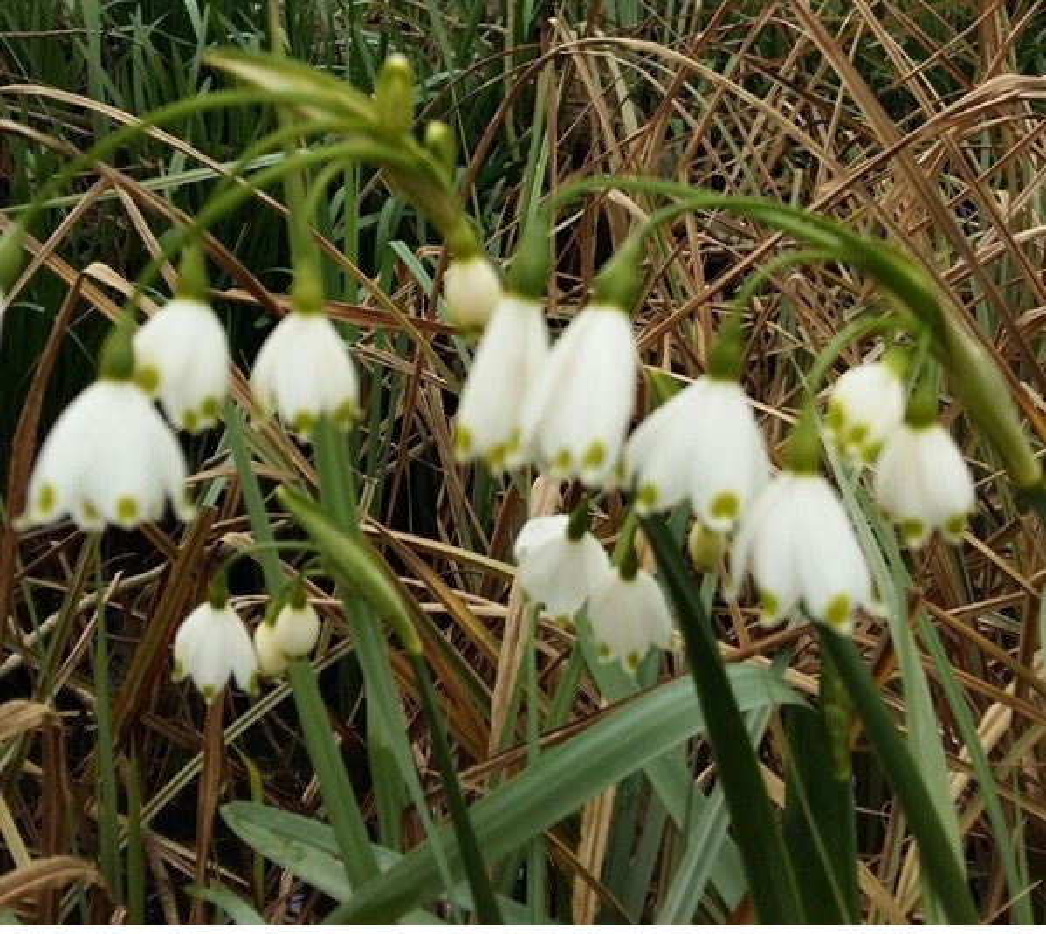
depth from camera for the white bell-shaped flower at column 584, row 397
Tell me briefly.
Around 28.2 cm.

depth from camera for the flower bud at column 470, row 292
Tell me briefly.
Around 30.3 cm.

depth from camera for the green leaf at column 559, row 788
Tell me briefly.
Around 38.5 cm.

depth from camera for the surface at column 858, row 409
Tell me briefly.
Around 30.3 cm.

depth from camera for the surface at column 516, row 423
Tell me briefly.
Around 28.9 cm.

